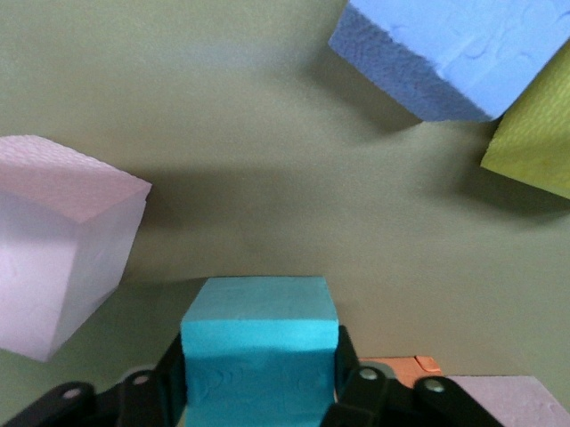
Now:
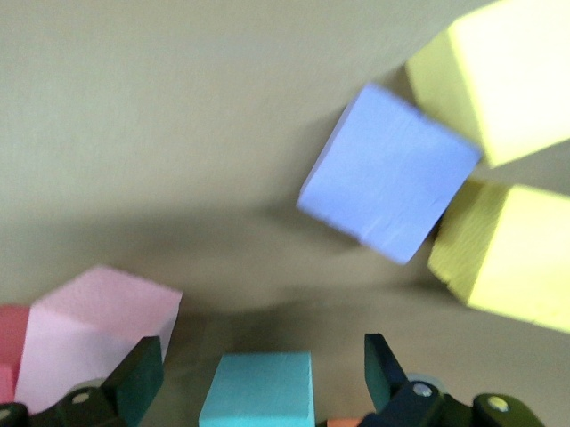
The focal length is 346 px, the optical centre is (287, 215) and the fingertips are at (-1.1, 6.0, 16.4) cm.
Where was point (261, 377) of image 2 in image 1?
[264, 291]
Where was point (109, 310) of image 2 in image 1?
[41, 179]
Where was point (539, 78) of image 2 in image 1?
out of view
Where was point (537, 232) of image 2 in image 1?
out of view
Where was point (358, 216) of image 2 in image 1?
[439, 34]
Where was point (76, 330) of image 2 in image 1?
out of view
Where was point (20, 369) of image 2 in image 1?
out of view
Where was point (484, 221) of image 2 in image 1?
out of view
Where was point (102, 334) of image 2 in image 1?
[24, 203]
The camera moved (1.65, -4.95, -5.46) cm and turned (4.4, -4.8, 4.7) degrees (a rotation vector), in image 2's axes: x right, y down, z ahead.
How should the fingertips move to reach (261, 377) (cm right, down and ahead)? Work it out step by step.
In image 1: (264, 291)
Lens distortion: small
Without the rotation = (264, 291) rotated by (-4.4, 4.8, -4.7) degrees = (300, 320)
Shift in y = 320 − 377 = -57 px
Pixels from centre = 320 − 215 = 105 px
Depth = (focal length × move down − pixels from centre × move ahead) ÷ shift = (346 × (-4.95) − 105 × (-5.46)) ÷ (-57) = (-1712.7 − (-573.3)) ÷ (-57) = -1139.4 ÷ (-57) = 20.0 cm
Right of the camera = (x − centre x) × depth ÷ focal length = (261 − 287) × 20.0 ÷ 346 = -1.5 cm
Down from the camera = (y − centre y) × depth ÷ focal length = (377 − 215) × 20.0 ÷ 346 = 9.4 cm
From the fingertips = (right, down, depth) − fingertips = (-1.5, 9.4, 20.0) − (-1.1, 6.0, 16.4) = (-0.4, 3.4, 3.6) cm
Between the fingers? no
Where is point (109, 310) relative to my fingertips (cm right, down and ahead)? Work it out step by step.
In image 1: (41, 179)
Lens distortion: small
Without the rotation = (41, 179) rotated by (-4.4, 4.8, -4.7) degrees = (82, 225)
Shift in y = 225 − 310 = -85 px
Pixels from centre = 225 − 215 = 10 px
Depth = (focal length × move down − pixels from centre × move ahead) ÷ shift = (346 × (-4.95) − 10 × (-5.46)) ÷ (-85) = (-1712.7 − (-54.6)) ÷ (-85) = -1658.1 ÷ (-85) = 19.5 cm
Right of the camera ≈ -10.1 cm
Down from the camera ≈ 5.5 cm
From the fingertips = (right, down, depth) − fingertips = (-10.1, 5.5, 19.5) − (-1.1, 6.0, 16.4) = (-9.0, -0.5, 3.1) cm
Between the fingers? no
